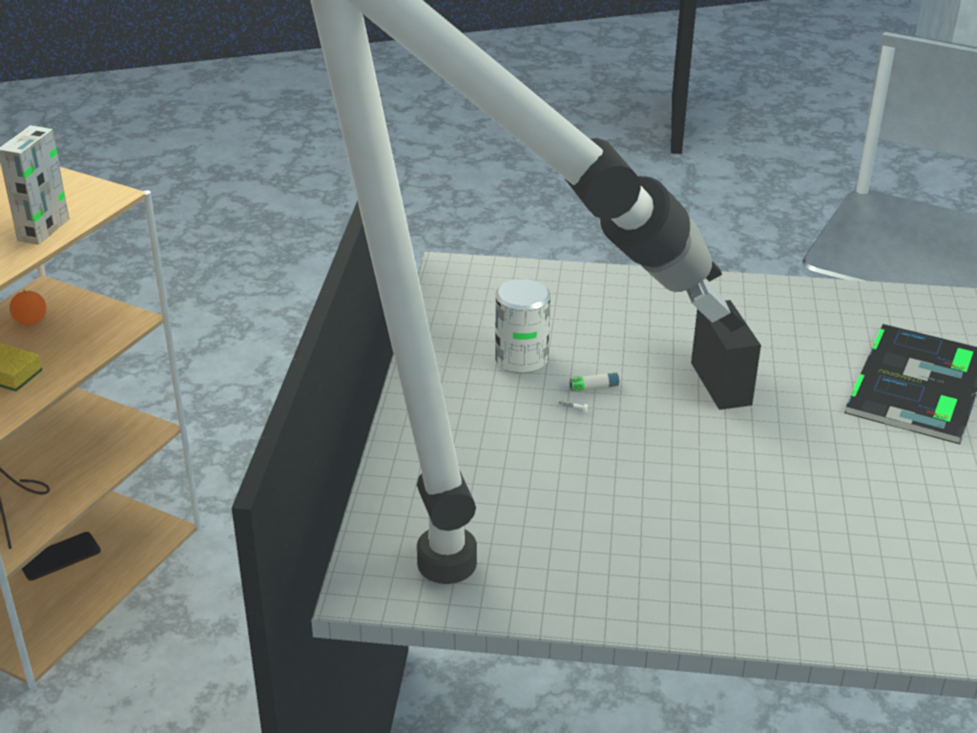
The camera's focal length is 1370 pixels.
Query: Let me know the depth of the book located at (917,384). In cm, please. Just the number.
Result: 183
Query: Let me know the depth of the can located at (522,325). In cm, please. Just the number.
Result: 182
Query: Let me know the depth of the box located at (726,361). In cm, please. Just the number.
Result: 176
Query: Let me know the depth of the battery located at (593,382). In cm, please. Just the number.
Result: 183
